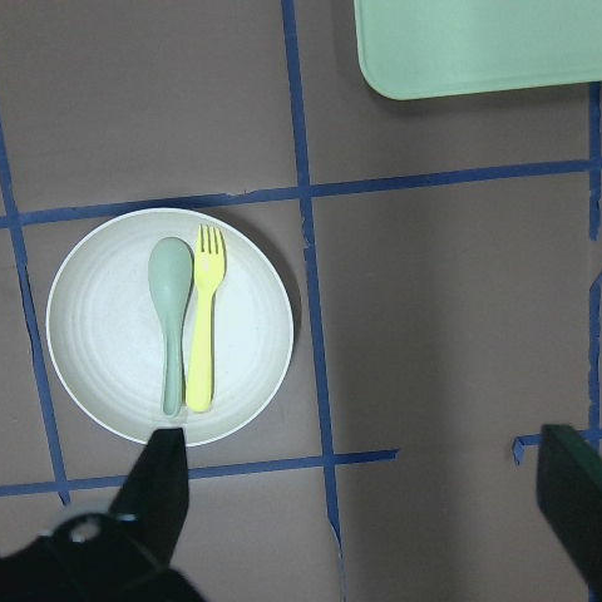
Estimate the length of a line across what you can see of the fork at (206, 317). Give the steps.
Real span ≈ 15.8 cm
Opposite edges: (200, 412), (212, 228)
Span in the image = √((212 − 200)² + (412 − 228)²) = 184 px
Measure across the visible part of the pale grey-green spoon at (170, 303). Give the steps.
Real span ≈ 15.1 cm
Opposite edges: (170, 237), (170, 414)
Span in the image = 414 − 237 = 177 px
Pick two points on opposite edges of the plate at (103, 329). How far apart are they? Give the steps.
Real span ≈ 20.3 cm
Opposite edges: (47, 326), (292, 326)
Span in the image = 292 − 47 = 245 px
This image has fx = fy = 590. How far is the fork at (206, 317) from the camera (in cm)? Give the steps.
Distance from the camera = focal length × real span ÷ span in the image = 590 × 15.8 ÷ 184 = 50.7 cm
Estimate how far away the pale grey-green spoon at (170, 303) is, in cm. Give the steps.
Distance from the camera = focal length × real span ÷ span in the image = 590 × 15.1 ÷ 177 = 50.3 cm
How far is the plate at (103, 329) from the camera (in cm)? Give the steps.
Distance from the camera = focal length × real span ÷ span in the image = 590 × 20.3 ÷ 245 = 48.9 cm
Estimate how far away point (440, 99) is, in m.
0.476
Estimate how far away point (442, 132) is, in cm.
48.1
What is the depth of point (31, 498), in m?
0.536
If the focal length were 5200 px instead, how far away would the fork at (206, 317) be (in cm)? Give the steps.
Distance from the camera = focal length × real span ÷ span in the image = 5200 × 15.8 ÷ 184 = 446.5 cm
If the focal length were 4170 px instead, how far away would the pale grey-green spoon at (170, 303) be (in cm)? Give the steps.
Distance from the camera = focal length × real span ÷ span in the image = 4170 × 15.1 ÷ 177 = 355.7 cm
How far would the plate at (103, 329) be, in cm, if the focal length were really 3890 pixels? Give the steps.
Distance from the camera = focal length × real span ÷ span in the image = 3890 × 20.3 ÷ 245 = 322.3 cm
